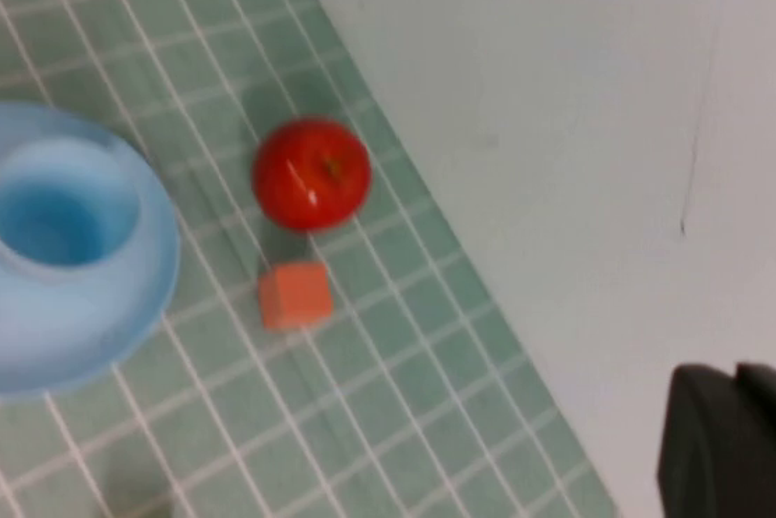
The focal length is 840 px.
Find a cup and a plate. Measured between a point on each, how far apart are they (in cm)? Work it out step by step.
Cup: pixel (62, 215), depth ≈ 52.2 cm
Plate: pixel (35, 345), depth ≈ 50.1 cm
Gap in the image plane ≈ 7.6 cm
Depth gap = 52.2 - 50.1 = 2.1 cm
Straight-line distance = √(gap in the image plane² + depth gap²) = √(7.6² + 2.1²) = 7.9 cm
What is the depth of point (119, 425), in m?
0.51
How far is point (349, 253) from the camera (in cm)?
63.3
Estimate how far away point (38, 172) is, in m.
0.51
